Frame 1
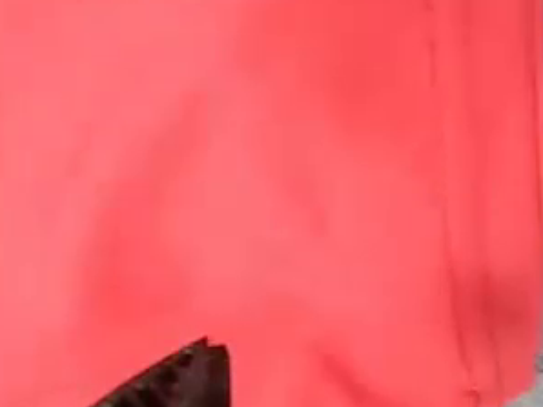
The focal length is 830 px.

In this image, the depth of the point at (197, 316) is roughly 0.190 m.
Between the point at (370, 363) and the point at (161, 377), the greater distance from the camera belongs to the point at (370, 363).
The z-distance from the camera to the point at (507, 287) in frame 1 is 0.179 m.
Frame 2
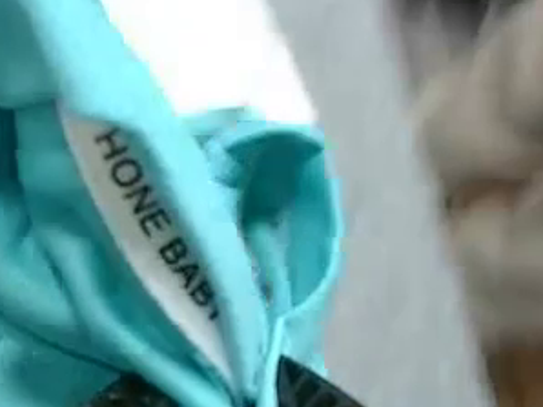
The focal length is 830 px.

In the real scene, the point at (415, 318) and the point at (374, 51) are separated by 0.189 m, point to point.
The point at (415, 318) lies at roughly 0.504 m from the camera.
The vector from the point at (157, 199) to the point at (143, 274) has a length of 0.011 m.
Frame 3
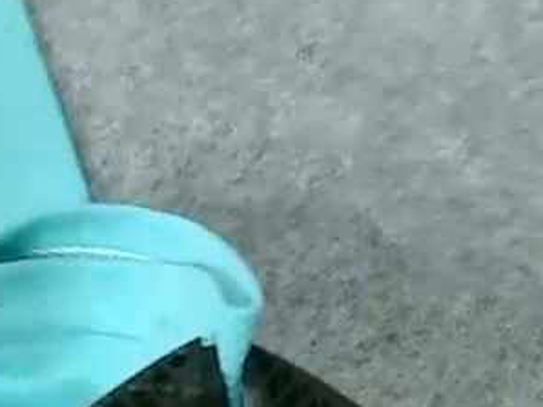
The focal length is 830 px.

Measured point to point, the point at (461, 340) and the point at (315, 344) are 0.038 m apart.
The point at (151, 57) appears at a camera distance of 0.211 m.
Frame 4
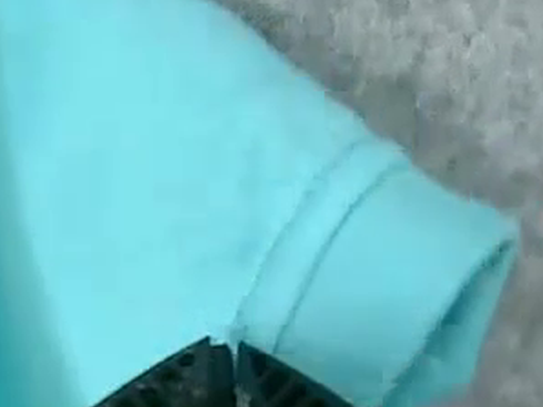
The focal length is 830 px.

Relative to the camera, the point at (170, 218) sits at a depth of 0.140 m.
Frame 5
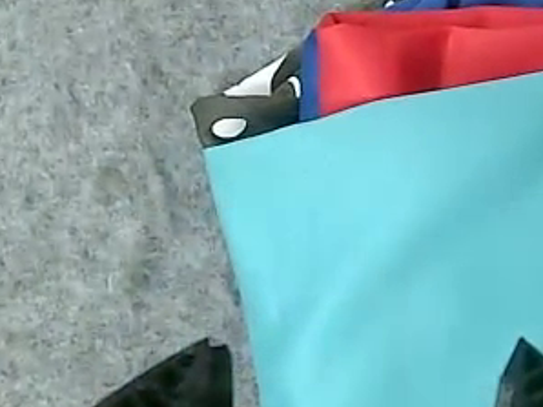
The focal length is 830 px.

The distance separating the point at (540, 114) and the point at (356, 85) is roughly 0.051 m.
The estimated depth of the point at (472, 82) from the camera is 0.233 m.
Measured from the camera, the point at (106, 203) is 0.300 m away.
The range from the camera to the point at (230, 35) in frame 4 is 0.136 m.
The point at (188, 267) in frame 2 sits 0.122 m from the camera.
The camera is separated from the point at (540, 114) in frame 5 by 0.210 m.
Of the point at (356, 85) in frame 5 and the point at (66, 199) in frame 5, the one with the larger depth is the point at (66, 199) in frame 5.
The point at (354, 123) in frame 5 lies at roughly 0.221 m from the camera.
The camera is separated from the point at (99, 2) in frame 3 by 0.211 m.
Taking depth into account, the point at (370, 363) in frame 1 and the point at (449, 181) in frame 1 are 0.047 m apart.
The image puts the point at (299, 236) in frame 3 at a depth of 0.211 m.
